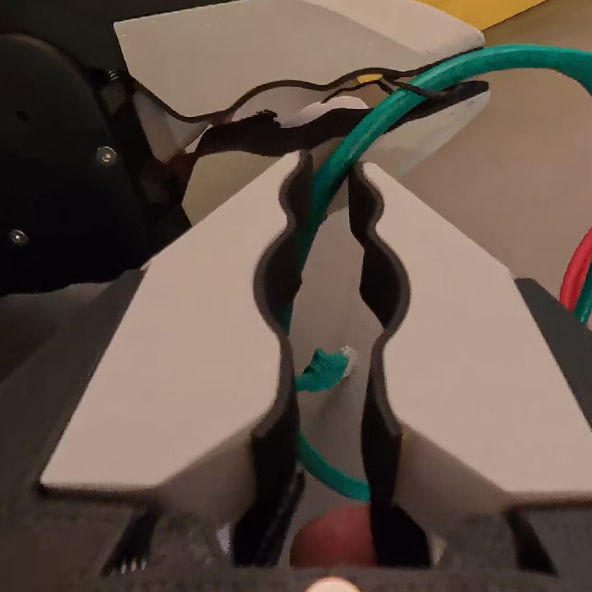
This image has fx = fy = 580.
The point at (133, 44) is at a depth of 141 mm.
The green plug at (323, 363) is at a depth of 254 mm.
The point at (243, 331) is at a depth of 85 mm.
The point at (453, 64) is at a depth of 134 mm.
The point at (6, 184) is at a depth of 166 mm.
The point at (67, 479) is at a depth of 69 mm.
